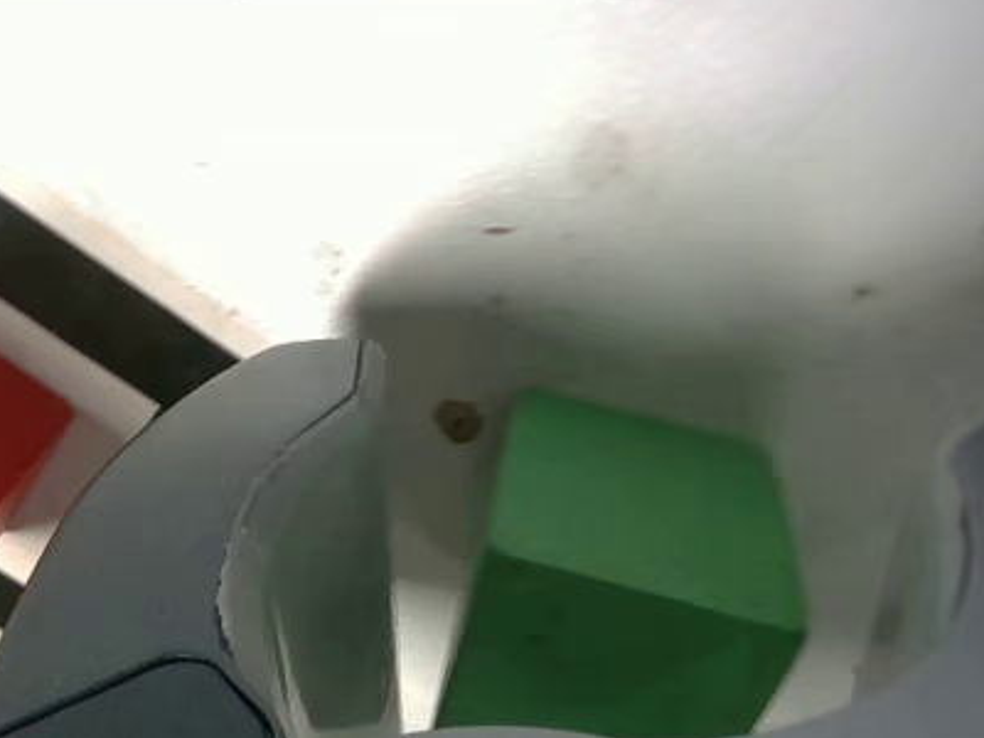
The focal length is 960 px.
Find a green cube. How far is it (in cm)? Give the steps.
Pixel: (638, 611)
Edge pixels: (482, 555), (802, 633)
Size in the image = √((802 − 482)² + (633 − 555)²) = 329 px
True size ≈ 3.8 cm
Depth = focal length × true size / size in the image = 960 × 3.8 / 329 = 11.1 cm
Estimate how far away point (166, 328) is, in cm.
15.6
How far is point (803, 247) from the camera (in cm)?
12.6
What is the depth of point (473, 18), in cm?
12.0
